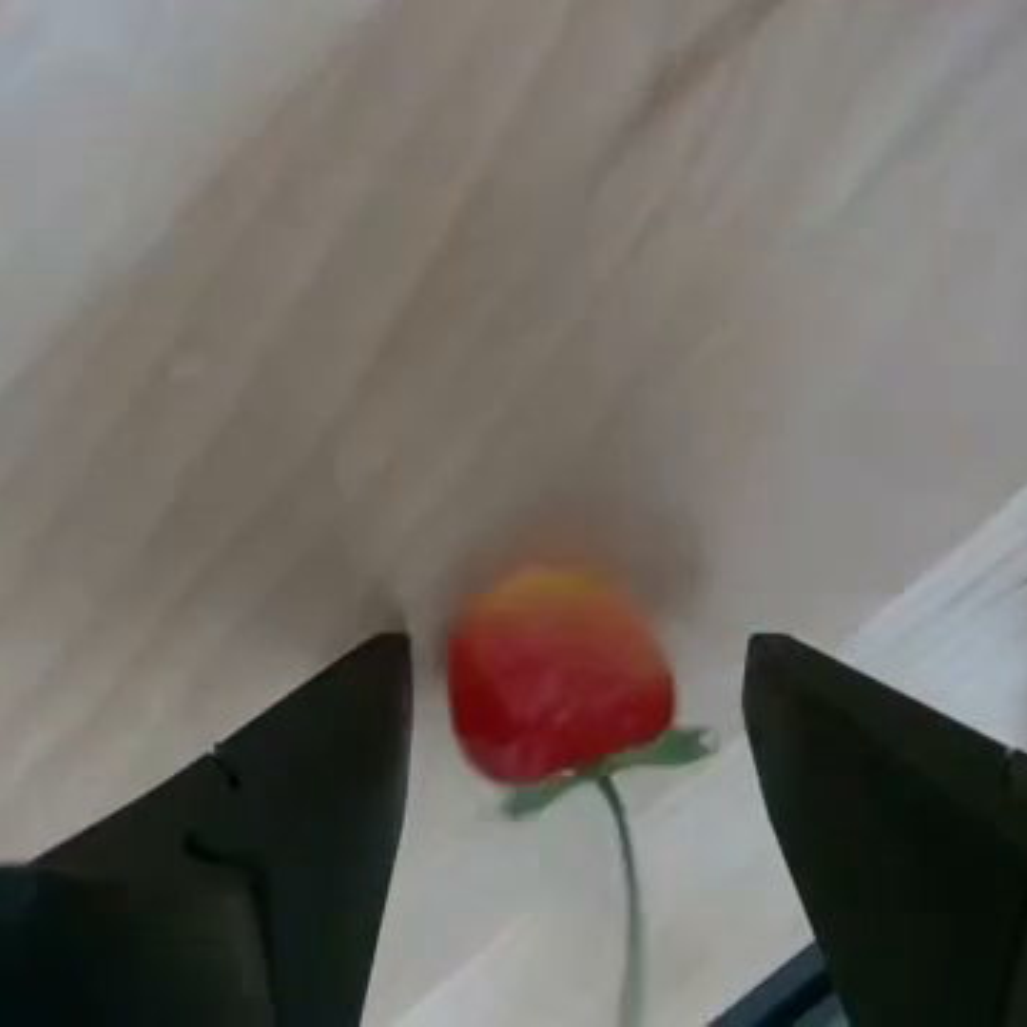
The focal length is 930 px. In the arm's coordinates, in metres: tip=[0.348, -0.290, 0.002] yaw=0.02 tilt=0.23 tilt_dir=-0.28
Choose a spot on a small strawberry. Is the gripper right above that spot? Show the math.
Small strawberry: at (557, 677)
Spot straight below the gripper: (586, 683)
Gap right in the image ≈ -0.004 m
Gap up in the image ≈ 0.002 m
Image right, in the arm's axes = (cos(yaw), sin(yaw)) = (cos(0.02), sin(0.02)) = (1.000, 0.020)
Image up, in the arm's axes = (-sin(yaw), cos(yaw)) = (-0.020, 1.000)
Move = gap right × image right + gap up × image up = -0.004 × (1.000, 0.020) + 0.002 × (-0.020, 1.000) = (-0.004, 0.002) m
Target = tip + move = (0.348, -0.290) + (-0.004, 0.002) = (0.344, -0.288) m
Distance to move = √((-0.004)² + 0.002²) = 0.004 m
Lined up (within 0.02 m)? 0.004 < 0.02, so yes
